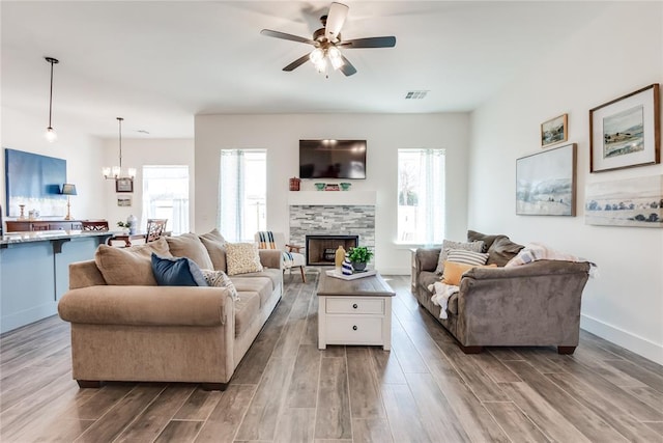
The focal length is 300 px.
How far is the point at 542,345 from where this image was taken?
2559mm

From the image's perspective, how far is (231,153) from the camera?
5.77 meters

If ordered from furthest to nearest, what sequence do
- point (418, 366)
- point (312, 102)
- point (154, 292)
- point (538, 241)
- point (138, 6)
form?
point (312, 102) > point (538, 241) > point (138, 6) > point (418, 366) > point (154, 292)

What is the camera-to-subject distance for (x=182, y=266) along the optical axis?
6.66ft

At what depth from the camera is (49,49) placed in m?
3.40

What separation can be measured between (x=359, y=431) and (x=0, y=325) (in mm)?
3499

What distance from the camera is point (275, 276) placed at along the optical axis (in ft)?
11.4

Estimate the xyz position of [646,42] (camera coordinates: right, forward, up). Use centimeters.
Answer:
(255, 246, 145)

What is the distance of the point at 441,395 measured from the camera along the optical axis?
6.29 ft

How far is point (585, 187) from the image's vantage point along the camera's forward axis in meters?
3.02

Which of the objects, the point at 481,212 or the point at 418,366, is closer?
the point at 418,366

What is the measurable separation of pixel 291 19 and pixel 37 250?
3533 millimetres

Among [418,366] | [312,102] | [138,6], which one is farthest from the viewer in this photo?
[312,102]

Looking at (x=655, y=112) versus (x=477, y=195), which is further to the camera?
(x=477, y=195)

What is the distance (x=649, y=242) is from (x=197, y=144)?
246 inches

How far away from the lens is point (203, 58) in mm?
3615

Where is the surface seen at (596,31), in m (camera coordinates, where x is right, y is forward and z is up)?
(2.52, 2.89, 1.81)

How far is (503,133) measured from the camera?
4535 mm

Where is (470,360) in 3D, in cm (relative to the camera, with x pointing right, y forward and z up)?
(110, 240, -110)

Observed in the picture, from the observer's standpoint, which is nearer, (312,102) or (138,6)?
(138,6)

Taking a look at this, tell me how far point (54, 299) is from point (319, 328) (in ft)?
10.3

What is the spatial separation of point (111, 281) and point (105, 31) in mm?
2667

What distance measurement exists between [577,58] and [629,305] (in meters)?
2.46
